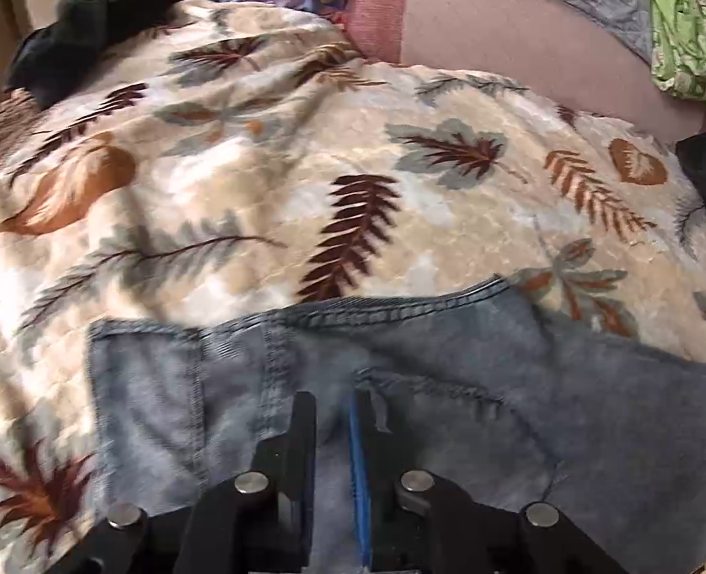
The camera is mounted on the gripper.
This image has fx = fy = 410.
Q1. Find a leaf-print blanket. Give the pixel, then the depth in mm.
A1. x=263, y=159, 354 mm

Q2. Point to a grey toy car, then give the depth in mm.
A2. can't see any grey toy car

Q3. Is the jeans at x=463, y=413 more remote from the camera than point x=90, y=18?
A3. no

